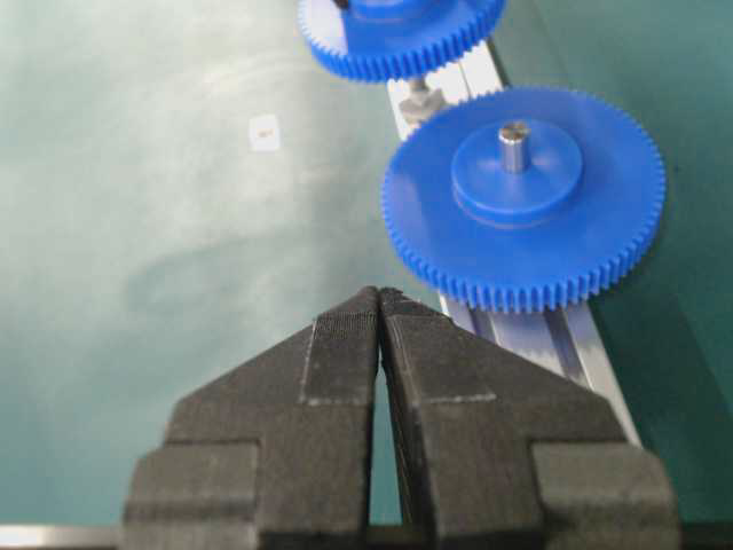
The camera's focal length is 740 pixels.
is the spot at (273, 99) more distant from the lens than the spot at (531, 525)
Return a boolean.

true

The large gear seen at (523, 195) is how far from the camera, in centimetres? Number only.

33.1

From this vantage point, how far off is the spot at (237, 494), in centimetres? Number only.

7.7

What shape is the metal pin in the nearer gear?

A short cylinder

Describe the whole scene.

Two blue toothed gears sit along a silver metal rail on a green surface, with the farther one cut off by the top edge. A metal pin sticks up through the nearer gear. Dark gripper jaws reach in from the bottom, and a small white square lies on the surface to the left.

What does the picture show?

A dark gripper is held over a green surface with blue gears along a metal rail.

